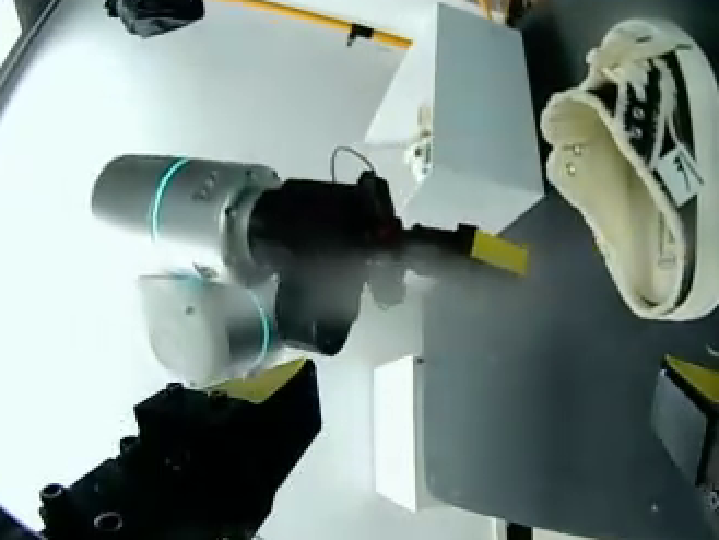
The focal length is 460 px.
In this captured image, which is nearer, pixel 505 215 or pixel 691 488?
pixel 691 488

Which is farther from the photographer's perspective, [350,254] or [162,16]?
[162,16]

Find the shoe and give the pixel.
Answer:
(645, 191)

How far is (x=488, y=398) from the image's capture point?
55.9 centimetres

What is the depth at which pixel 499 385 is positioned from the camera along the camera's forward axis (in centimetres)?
54.0

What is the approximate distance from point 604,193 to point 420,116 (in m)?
0.53

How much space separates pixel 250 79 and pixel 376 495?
1.75 m

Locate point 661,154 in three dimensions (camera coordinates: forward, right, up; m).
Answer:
(0.241, 0.189, 0.072)

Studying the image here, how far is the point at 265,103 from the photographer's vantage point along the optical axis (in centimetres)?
187.6

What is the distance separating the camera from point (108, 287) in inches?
61.19

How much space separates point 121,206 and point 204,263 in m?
0.10

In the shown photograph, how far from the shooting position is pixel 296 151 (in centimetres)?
186.0

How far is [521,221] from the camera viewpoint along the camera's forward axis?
0.53m

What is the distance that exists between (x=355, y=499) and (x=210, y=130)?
151.7cm

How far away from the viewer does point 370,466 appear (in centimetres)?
160.4

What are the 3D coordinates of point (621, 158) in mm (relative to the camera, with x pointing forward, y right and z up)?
(288, 188, 79)

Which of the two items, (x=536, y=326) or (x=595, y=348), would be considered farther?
(x=536, y=326)

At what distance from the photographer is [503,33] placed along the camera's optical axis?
1.891 ft
